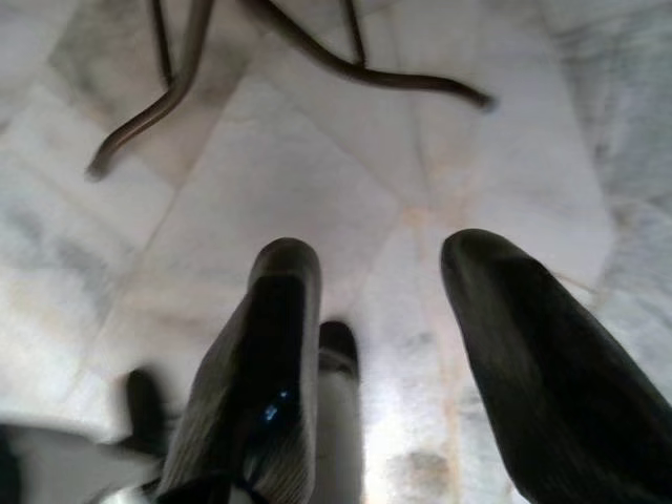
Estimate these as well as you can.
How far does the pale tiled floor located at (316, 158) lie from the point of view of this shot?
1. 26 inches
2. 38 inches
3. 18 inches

1. 26 inches

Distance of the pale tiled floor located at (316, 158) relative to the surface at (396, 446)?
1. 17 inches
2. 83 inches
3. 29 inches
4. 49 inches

1. 17 inches

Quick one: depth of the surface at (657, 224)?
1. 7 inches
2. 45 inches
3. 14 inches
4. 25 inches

4. 25 inches

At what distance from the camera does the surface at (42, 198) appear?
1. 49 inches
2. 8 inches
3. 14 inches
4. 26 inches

4. 26 inches

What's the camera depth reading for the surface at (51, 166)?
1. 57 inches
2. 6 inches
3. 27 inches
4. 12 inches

3. 27 inches

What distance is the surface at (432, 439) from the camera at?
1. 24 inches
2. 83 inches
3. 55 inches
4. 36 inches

1. 24 inches

